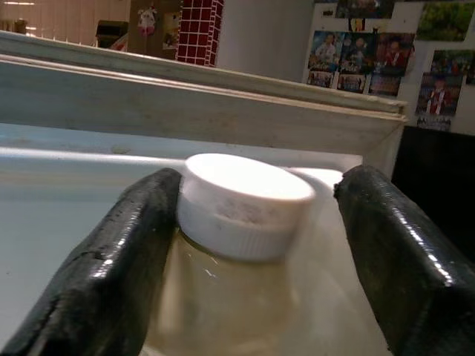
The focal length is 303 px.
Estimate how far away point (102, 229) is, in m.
0.064
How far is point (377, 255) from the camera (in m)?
0.071
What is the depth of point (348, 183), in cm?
8.7
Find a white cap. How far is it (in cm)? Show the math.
Position in the image: (245, 196)
Opposite edges: (180, 192), (296, 223)
Span in the image = sqrt((296 - 180)**2 + (223 - 192)**2) = 120 px
Real span ~ 3.4 cm
Depth = focal length * real span / span in the image = 303 * 3.4 / 120 = 8.6 cm
